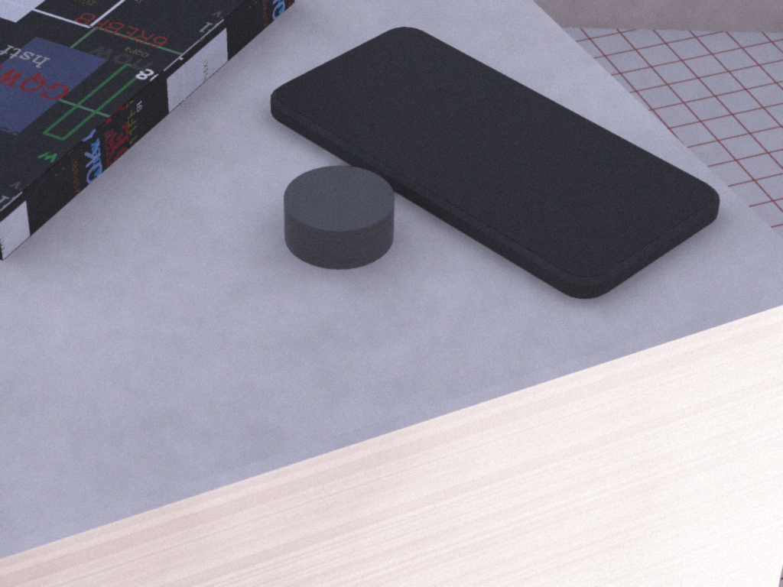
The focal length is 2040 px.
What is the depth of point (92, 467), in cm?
56.2
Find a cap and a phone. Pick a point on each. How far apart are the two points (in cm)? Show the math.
Cap: at (339, 217), depth ≈ 62.9 cm
Phone: at (498, 160), depth ≈ 66.6 cm
Difference across the image ≈ 5.5 cm
Depth difference = 66.6 − 62.9 = 3.7 cm
Straight-line distance = √(difference across the image² + depth difference²) = √(5.5² + 3.7²) = 6.6 cm
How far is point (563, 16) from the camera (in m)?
3.37
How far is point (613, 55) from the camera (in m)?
3.32
